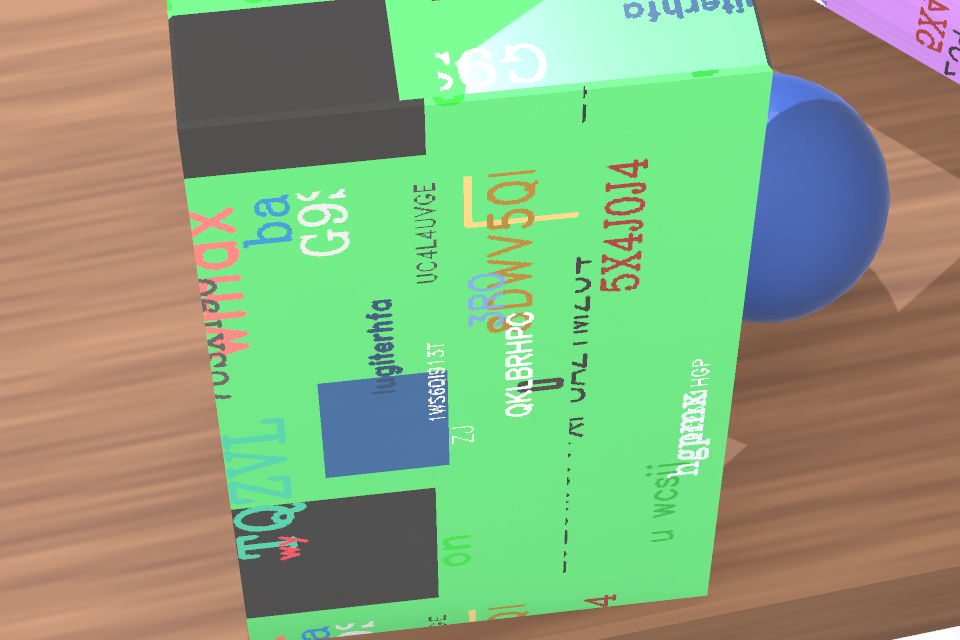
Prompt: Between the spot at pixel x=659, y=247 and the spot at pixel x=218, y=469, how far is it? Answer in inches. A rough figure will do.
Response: Roughly 6 in.

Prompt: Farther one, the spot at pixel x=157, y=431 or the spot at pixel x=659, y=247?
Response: The spot at pixel x=157, y=431.

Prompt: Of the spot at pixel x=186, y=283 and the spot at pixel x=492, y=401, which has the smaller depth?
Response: The spot at pixel x=492, y=401.

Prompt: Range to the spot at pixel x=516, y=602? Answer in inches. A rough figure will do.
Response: Roughly 22 in.

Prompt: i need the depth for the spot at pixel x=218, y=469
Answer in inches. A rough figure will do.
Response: Roughly 23 in.

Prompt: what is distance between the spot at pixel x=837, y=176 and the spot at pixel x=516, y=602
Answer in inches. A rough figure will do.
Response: Roughly 4 in.

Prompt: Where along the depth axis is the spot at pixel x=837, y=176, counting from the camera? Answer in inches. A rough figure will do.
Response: Roughly 22 in.

